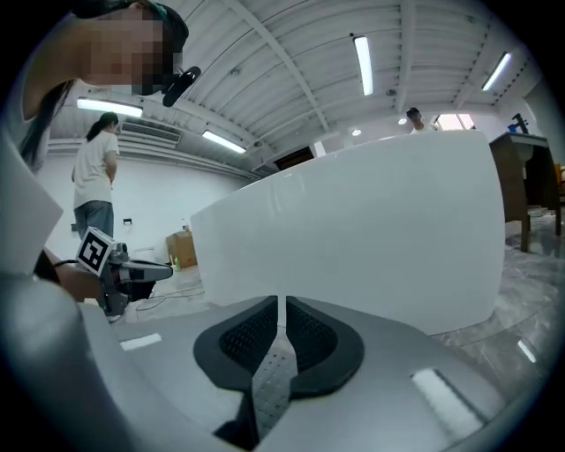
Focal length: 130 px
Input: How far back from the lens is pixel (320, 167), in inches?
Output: 13.0 inches
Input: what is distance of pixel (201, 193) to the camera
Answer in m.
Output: 3.105 metres
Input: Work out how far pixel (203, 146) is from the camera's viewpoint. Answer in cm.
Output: 266.8 centimetres
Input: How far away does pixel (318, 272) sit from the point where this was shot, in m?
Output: 0.356 metres
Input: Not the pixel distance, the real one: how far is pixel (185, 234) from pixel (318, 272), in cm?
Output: 248.2 centimetres
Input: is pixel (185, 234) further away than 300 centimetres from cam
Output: no
